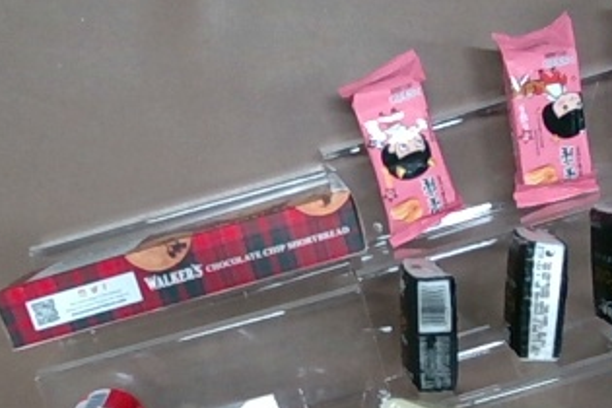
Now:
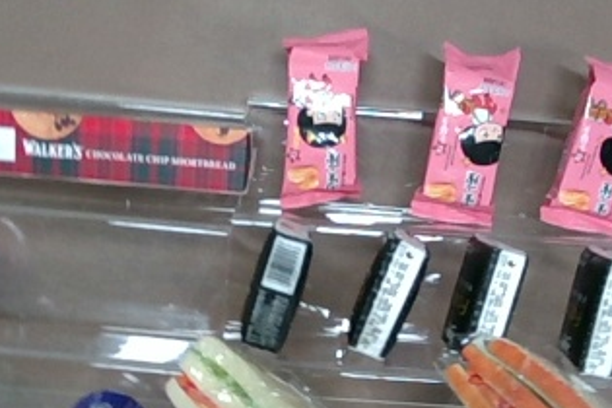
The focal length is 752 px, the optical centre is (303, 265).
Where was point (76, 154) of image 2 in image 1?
[197, 273]
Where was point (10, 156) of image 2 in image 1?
[137, 297]
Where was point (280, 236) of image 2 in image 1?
[420, 280]
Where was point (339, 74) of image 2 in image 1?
[406, 103]
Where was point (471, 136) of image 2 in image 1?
[551, 113]
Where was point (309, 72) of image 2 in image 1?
[378, 112]
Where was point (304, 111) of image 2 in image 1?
[385, 150]
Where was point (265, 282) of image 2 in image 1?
[422, 329]
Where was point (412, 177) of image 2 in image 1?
[499, 169]
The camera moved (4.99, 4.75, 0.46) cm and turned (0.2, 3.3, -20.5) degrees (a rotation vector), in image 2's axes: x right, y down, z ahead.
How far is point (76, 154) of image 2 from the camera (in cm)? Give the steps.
Same point in image 1: (197, 273)
Lens distortion: small
Without the rotation = (197, 273) rotated by (-0.2, -3.3, 20.5) degrees = (157, 230)
Shift in x = 157 - 76 = 81 px
Pixels from centre = 157 - 303 = -146 px
Depth = (focal length · move right - pixels from centre · move ahead) / shift = (752 · 4.99 - (-146) · 0.46) / 81 = (3752.48 - (-67.16)) / 81 = 3819.64 / 81 = 47.2 cm
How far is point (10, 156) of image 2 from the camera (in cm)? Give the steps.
Same point in image 1: (137, 297)
Lens distortion: small
Without the rotation = (137, 297) rotated by (-0.2, -3.3, 20.5) degrees = (91, 231)
Shift in x = 91 - 10 = 81 px
Pixels from centre = 91 - 303 = -212 px
Depth = (focal length · move right - pixels from centre · move ahead) / shift = (752 · 4.99 - (-212) · 0.46) / 81 = (3752.48 - (-97.52)) / 81 = 3850 / 81 = 47.5 cm
